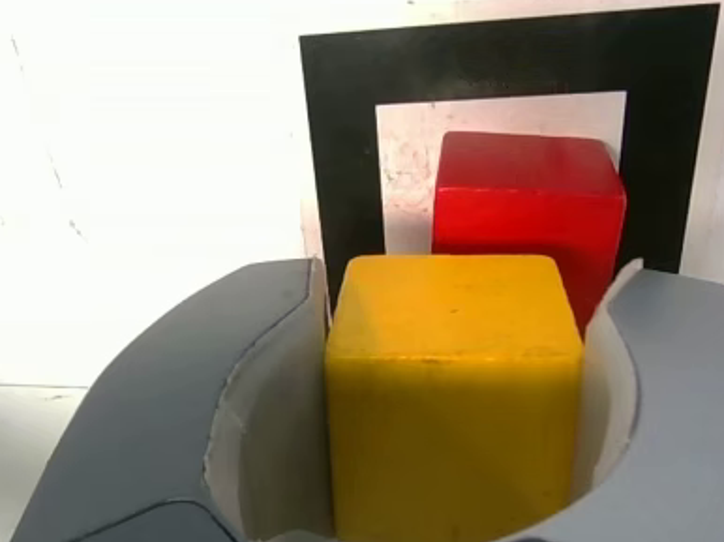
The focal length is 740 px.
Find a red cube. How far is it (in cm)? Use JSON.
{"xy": [511, 192], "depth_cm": 15.3}
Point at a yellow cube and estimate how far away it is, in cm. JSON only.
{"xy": [439, 417], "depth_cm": 11.3}
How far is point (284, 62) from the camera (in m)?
0.187
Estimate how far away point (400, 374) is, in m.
0.112
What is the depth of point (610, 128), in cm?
18.1
